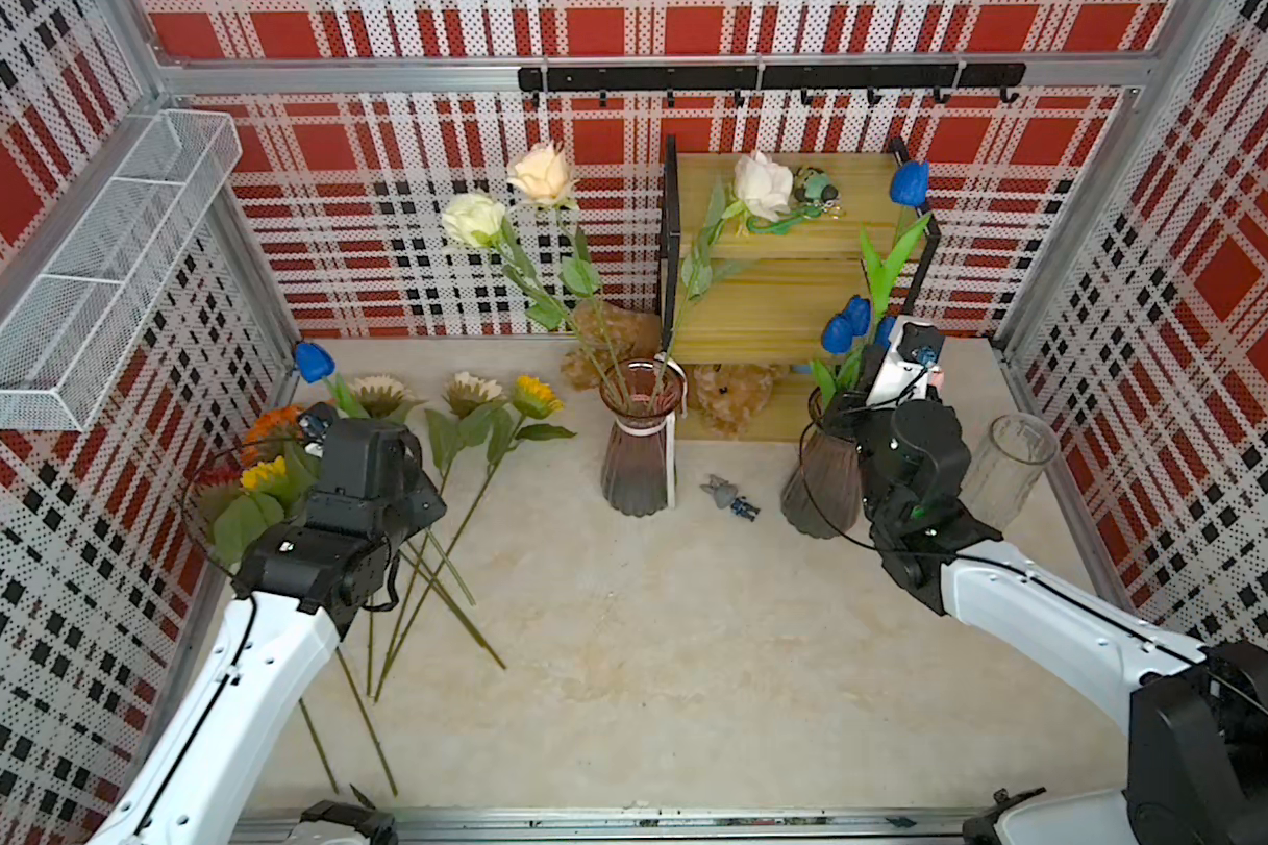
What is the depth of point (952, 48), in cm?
91.4
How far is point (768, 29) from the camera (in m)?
0.899
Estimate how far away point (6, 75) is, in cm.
70.9
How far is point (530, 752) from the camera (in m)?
0.841
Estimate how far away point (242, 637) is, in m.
0.483
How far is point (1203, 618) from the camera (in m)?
0.882
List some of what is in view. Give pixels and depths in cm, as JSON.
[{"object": "pale green rose", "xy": [476, 218], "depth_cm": 80.2}, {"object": "cream rose", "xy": [543, 171], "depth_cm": 77.8}, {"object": "black hook rail", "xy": [873, 78], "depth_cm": 91.1}, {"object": "red daisy flower", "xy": [213, 489], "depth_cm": 100.8}, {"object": "green toy with lanyard", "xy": [814, 195], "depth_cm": 89.4}, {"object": "small yellow daisy", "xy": [278, 466], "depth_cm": 101.3}]
